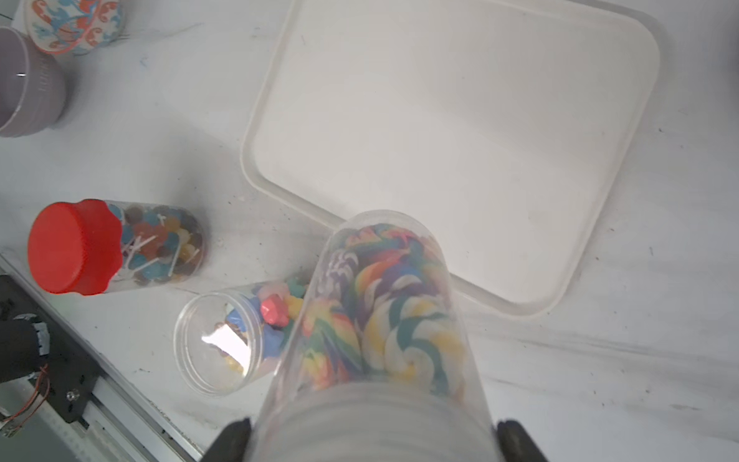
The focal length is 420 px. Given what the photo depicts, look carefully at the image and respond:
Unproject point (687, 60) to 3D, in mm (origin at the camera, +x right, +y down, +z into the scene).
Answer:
(225, -113, 288)

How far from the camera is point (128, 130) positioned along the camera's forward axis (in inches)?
18.51

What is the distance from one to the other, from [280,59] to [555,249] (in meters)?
0.294

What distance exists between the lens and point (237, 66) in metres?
0.420

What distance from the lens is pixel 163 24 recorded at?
0.455m

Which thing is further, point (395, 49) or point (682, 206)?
point (395, 49)

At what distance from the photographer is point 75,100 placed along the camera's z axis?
501mm

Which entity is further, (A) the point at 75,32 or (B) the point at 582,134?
(A) the point at 75,32

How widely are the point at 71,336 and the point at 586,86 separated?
584mm

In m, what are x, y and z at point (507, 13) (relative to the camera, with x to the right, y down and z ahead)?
(0.111, -0.164, 0.328)

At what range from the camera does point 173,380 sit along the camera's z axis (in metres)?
0.443

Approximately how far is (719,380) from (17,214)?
2.409 feet

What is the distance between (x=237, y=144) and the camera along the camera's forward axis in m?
0.419

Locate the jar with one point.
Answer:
(374, 351)

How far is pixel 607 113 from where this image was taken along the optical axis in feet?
0.997

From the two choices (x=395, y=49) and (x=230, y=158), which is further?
(x=230, y=158)

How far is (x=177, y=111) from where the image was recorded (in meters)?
0.447

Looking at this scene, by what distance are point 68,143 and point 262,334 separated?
0.398 meters
